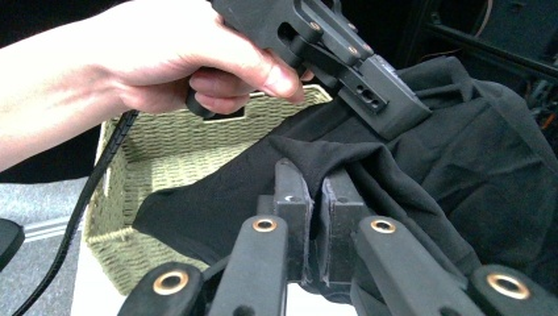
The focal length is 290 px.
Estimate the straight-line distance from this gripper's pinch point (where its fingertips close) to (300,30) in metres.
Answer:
0.066

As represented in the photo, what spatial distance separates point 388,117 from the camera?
0.143 metres

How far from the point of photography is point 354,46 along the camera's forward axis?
14.4 centimetres

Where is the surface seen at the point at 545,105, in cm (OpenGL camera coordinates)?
(129.0, 25.5, -136.7)

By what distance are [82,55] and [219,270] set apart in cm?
16.7

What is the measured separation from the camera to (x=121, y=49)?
0.163 m

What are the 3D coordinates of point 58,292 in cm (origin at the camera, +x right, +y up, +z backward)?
(-77.6, -47.5, -100.4)

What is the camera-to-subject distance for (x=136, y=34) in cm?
16.0

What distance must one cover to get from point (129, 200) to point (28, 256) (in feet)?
3.262

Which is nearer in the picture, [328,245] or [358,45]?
[328,245]

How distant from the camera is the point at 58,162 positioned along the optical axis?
1.129 meters

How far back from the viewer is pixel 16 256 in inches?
42.54

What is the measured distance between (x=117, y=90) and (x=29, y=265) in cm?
128.3

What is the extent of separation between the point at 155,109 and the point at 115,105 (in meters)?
0.026

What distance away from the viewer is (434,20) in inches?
46.42

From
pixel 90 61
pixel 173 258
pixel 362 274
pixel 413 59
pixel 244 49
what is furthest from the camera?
pixel 413 59

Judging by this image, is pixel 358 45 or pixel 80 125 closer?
pixel 358 45

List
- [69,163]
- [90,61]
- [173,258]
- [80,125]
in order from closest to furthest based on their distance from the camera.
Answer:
[90,61] → [80,125] → [173,258] → [69,163]

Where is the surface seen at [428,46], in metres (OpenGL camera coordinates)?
(0.675, 0.503, -1.272)

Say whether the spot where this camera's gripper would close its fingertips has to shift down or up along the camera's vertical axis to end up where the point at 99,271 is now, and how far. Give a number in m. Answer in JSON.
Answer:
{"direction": "down", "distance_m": 0.140}

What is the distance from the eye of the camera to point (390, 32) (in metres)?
1.272

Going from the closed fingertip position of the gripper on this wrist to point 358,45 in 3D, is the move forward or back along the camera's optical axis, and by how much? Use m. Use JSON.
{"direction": "forward", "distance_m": 0.032}

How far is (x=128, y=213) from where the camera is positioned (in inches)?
17.30

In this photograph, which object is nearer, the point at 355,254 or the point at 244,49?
the point at 355,254

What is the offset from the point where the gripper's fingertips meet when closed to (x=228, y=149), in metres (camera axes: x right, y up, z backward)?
(-0.107, 0.027, -0.455)

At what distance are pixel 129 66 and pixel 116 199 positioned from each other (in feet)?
1.031

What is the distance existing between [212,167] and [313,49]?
1.382 feet
